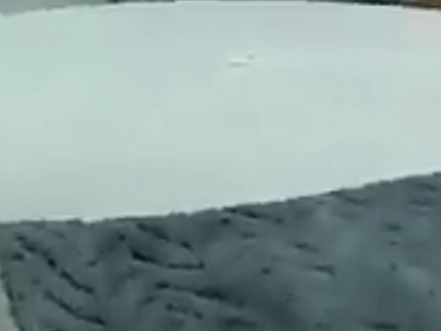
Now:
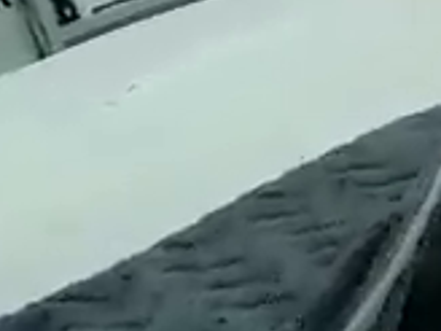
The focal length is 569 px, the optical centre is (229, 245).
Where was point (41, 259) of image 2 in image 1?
[177, 179]
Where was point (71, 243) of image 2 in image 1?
[207, 174]
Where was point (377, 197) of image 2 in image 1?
out of view
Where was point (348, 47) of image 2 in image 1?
out of view
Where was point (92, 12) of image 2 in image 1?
out of view
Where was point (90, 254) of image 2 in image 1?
[228, 188]
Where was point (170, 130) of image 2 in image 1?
[292, 108]
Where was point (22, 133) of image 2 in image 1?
[130, 63]
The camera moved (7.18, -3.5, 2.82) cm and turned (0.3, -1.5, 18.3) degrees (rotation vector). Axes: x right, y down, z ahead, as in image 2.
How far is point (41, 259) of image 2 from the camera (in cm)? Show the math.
In image 1: (177, 179)
Lens distortion: too large to triangulate
Depth by eye ≈ 30.3 cm
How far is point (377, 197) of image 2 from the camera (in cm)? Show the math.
In image 1: out of view, so can't triangulate
Depth by eye ≈ 24.2 cm
